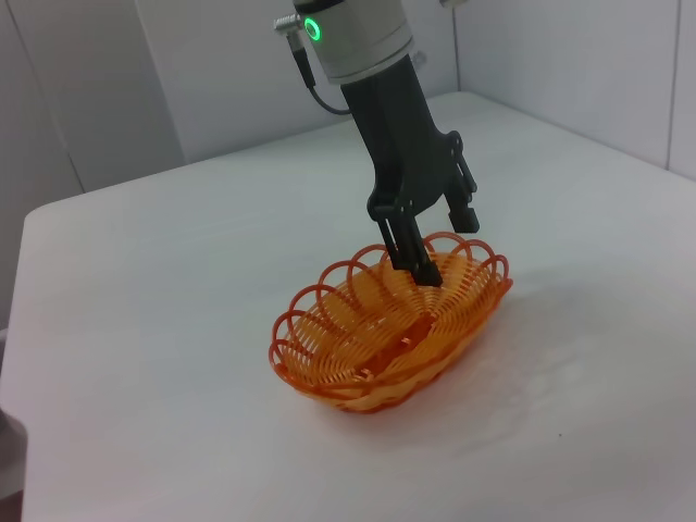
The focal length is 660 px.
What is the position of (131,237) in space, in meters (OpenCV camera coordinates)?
(-0.232, -0.026, 0.685)

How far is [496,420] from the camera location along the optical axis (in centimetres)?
37.5

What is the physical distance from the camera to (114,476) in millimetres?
388

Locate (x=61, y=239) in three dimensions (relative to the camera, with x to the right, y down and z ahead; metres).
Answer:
(-0.315, -0.024, 0.711)

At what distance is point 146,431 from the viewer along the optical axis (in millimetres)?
418

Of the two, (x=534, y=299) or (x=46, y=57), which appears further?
(x=46, y=57)

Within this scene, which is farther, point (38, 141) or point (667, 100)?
point (38, 141)

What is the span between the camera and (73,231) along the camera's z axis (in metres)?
0.727

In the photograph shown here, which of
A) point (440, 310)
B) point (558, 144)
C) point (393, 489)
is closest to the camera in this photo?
point (393, 489)

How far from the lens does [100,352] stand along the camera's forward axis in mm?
506

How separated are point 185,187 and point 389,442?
1.664 ft

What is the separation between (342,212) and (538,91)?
29.9 centimetres

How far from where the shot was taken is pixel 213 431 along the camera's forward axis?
40.8 cm

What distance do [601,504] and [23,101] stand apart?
0.885 meters

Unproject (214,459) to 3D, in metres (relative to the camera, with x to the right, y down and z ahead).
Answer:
(-0.082, 0.115, 0.386)

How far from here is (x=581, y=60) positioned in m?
0.687

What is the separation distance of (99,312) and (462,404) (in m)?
0.330

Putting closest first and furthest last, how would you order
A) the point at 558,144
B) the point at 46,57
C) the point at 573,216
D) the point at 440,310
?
the point at 440,310, the point at 573,216, the point at 558,144, the point at 46,57

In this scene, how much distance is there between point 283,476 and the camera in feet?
1.197

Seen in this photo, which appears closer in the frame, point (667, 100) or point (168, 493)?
point (168, 493)

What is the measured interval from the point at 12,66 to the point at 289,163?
0.412m

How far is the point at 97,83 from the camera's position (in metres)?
0.901

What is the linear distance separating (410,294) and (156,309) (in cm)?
22.5
